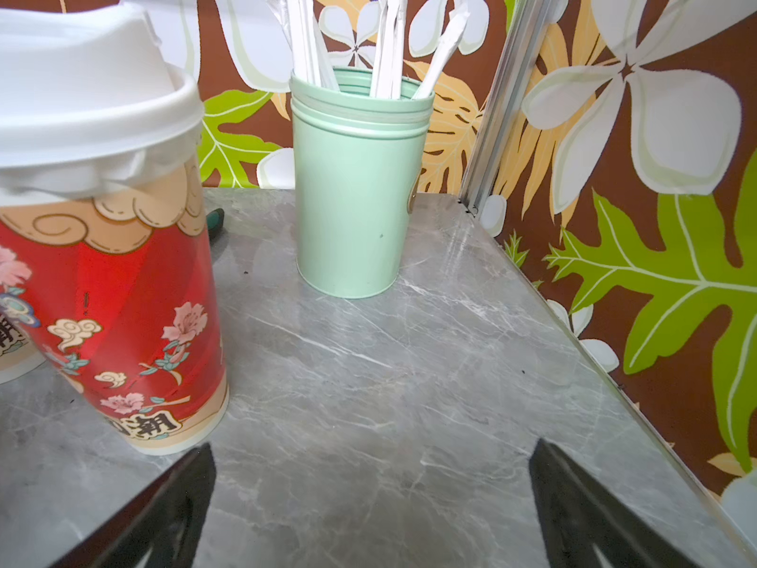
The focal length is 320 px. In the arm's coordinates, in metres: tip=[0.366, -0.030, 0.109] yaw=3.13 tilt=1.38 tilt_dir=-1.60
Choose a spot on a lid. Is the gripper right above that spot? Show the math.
Lid: at (37, 89)
Where the gripper would land: (343, 567)
Error right in the picture ≈ -0.084 m
Error up in the picture ≈ 0.035 m
Picture right, in the arm's axes = (cos(yaw), sin(yaw)) = (cos(3.13), sin(3.13)) = (-1.000, 0.012)
Picture up, in the arm's axes = (-sin(yaw), cos(yaw)) = (-0.012, -1.000)
Move = error right × picture right + error up × picture up = -0.084 × (-1.000, 0.012) + 0.035 × (-0.012, -1.000) = (0.084, -0.036) m
Goal = tip + move = (0.366, -0.030) + (0.084, -0.036) = (0.450, -0.066) m
Length of the move = √(0.084² + (-0.036)²) = 0.091 m
Lined up (within 0.02 m)? 0.091 ≥ 0.02, so no
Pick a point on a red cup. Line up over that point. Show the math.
Red cup: at (94, 270)
Where the gripper would land: (343, 567)
Error right in the picture ≈ -0.089 m
Error up in the picture ≈ 0.035 m
Picture right, in the arm's axes = (cos(yaw), sin(yaw)) = (cos(3.13), sin(3.13)) = (-1.000, 0.012)
Picture up, in the arm's axes = (-sin(yaw), cos(yaw)) = (-0.012, -1.000)
Move = error right × picture right + error up × picture up = -0.089 × (-1.000, 0.012) + 0.035 × (-0.012, -1.000) = (0.089, -0.036) m
Goal = tip + move = (0.366, -0.030) + (0.089, -0.036) = (0.455, -0.066) m
Length of the move = √(0.089² + (-0.036)²) = 0.096 m
Lined up before moving (within 0.02 m)? 0.096 ≥ 0.02, so no
